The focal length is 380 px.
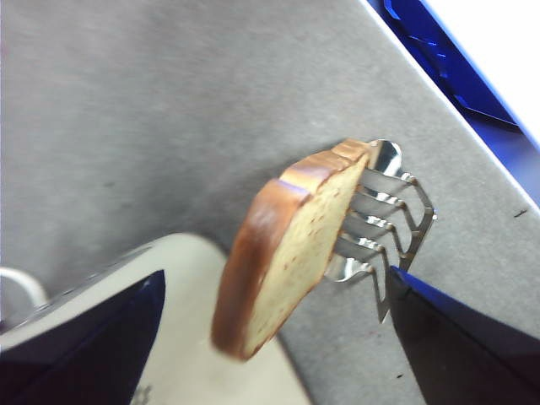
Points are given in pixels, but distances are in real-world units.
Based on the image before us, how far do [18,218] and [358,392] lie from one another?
1.253 ft

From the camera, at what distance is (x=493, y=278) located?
271 millimetres

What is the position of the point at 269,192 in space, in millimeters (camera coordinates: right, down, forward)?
(-3, -4, 166)

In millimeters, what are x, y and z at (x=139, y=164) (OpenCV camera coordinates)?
(-121, -34, 339)

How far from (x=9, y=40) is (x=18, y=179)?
0.434ft

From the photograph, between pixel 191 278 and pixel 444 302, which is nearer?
pixel 444 302

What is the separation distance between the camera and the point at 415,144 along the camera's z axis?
26.2 centimetres

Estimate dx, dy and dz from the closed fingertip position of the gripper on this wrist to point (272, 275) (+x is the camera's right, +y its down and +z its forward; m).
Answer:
(-0.001, 0.006, 0.039)

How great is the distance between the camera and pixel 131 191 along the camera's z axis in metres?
0.350

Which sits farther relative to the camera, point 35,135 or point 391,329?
point 35,135

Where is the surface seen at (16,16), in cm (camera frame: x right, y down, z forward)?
(-23.0, -16.6, 33.8)

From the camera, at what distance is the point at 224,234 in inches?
12.97

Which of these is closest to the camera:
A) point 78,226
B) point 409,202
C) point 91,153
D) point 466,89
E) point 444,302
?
point 444,302

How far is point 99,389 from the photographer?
0.294 ft

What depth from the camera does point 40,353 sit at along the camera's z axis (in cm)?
8.0

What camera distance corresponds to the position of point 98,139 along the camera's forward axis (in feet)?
1.134

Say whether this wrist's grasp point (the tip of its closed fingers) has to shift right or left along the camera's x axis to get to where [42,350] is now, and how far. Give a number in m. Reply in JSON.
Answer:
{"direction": "left", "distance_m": 0.050}

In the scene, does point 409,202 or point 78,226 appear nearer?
point 409,202

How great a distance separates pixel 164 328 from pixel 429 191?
0.642 ft

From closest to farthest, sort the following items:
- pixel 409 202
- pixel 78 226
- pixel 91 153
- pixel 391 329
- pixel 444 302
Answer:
pixel 444 302 < pixel 409 202 < pixel 391 329 < pixel 91 153 < pixel 78 226

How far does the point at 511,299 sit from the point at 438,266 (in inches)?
2.09

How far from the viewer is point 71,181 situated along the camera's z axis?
0.369m

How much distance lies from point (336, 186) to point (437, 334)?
0.380 ft

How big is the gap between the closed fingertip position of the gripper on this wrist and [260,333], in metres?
0.077

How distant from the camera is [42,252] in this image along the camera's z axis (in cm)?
40.9

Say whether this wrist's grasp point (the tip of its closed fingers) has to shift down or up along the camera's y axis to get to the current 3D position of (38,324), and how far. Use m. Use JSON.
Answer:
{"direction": "down", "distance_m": 0.037}

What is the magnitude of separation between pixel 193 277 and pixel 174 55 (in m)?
0.172
